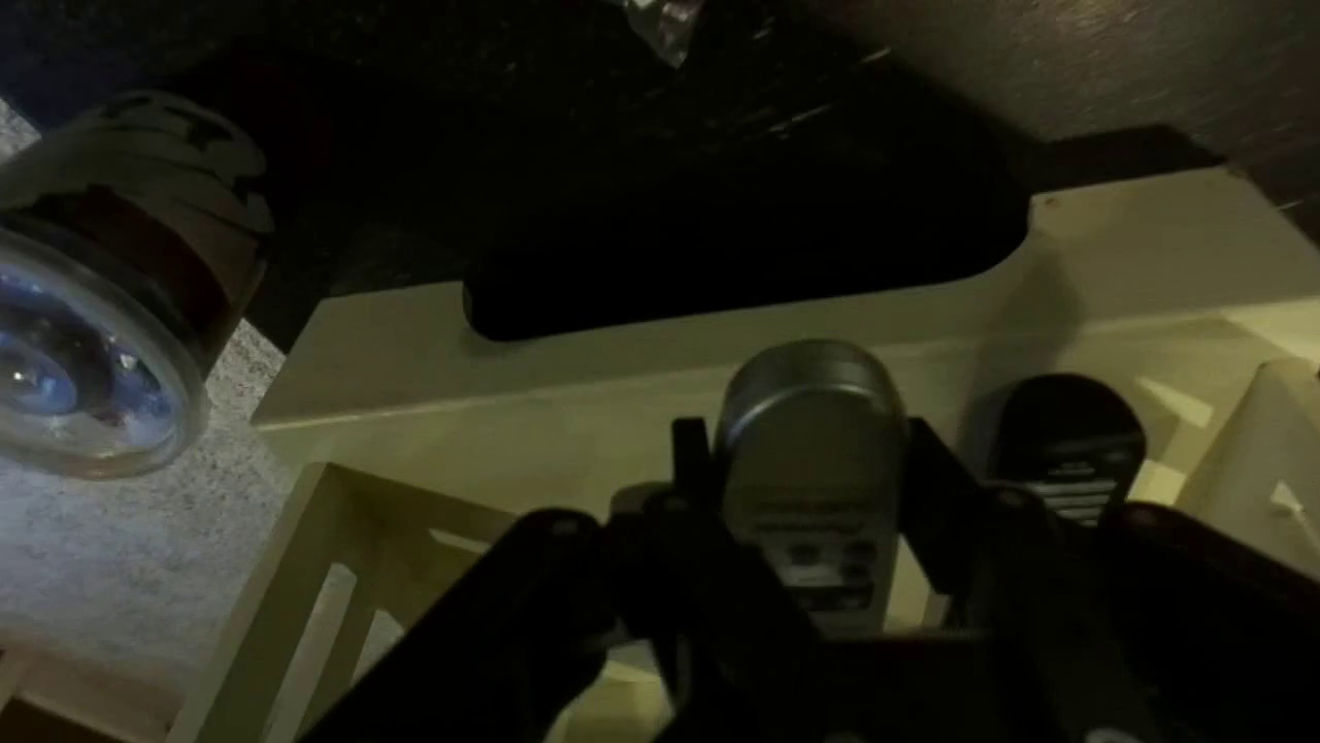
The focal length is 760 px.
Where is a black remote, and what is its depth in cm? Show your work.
Position in the image: (1074, 445)
Opposite edges: (1002, 409), (1135, 475)
Apparent size = sqrt((1135 - 1002)^2 + (475 - 409)^2) = 148 px
True size ≈ 5.2 cm
Depth = focal length * true size / apparent size = 760 * 5.2 / 148 = 26.7 cm
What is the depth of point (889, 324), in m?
0.283
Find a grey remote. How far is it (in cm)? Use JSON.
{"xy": [811, 455], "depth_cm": 15.7}
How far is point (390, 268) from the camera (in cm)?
36.5
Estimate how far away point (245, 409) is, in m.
1.145
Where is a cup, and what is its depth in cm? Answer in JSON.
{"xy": [114, 279], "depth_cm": 19.7}
